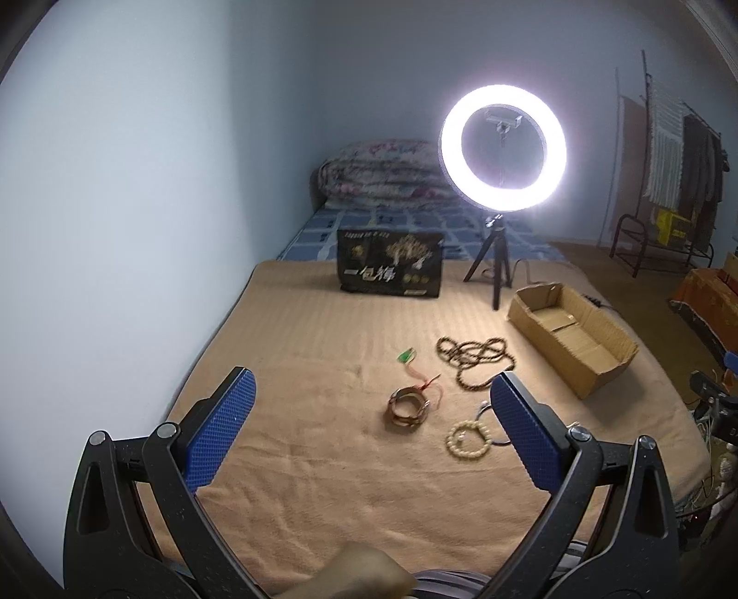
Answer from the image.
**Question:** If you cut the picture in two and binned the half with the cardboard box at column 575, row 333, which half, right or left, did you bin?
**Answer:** right

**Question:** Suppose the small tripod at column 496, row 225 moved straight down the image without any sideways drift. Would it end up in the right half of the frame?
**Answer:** yes

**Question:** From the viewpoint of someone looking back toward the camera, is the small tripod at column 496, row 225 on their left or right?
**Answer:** left

